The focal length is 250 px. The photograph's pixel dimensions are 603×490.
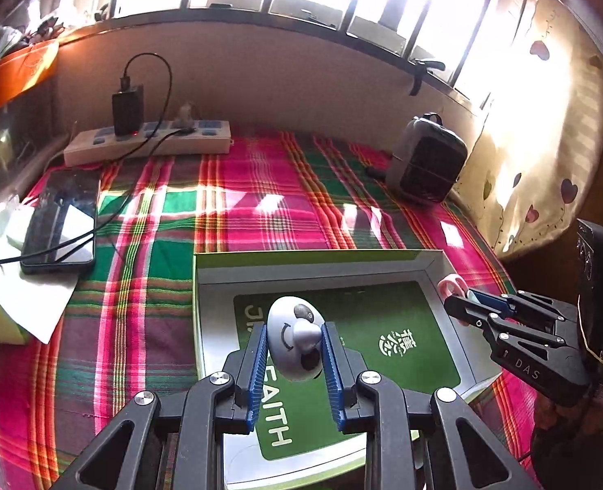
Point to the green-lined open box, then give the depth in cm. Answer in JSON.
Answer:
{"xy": [317, 259], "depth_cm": 19.3}

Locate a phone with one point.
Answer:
(61, 222)

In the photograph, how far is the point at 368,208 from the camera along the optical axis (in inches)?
12.53

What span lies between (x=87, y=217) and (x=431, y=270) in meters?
0.360

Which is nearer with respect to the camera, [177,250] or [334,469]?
[334,469]

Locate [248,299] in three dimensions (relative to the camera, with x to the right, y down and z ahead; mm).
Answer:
(-39, 40, 180)

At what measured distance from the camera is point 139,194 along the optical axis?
228 millimetres

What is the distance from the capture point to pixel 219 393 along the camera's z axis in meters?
0.065

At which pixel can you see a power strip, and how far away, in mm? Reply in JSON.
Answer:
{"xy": [150, 143], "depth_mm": 271}

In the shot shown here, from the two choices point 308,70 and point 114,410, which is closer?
point 114,410

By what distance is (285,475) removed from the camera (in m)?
0.099

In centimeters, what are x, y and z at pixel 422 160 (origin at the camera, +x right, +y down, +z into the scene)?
(17.8, -12.7, 32.5)

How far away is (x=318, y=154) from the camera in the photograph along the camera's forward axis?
0.403m

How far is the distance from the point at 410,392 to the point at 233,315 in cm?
13.2

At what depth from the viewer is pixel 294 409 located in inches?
5.25

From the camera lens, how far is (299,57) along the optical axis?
1.141 ft

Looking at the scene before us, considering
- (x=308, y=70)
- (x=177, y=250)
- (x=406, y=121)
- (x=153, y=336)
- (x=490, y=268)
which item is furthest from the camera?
(x=406, y=121)

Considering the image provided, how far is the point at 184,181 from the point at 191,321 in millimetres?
172

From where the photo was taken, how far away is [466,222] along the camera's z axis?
1.377 ft

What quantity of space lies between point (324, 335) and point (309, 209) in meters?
0.190

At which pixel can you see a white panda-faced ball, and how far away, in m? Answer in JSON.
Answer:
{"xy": [294, 341], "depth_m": 0.111}
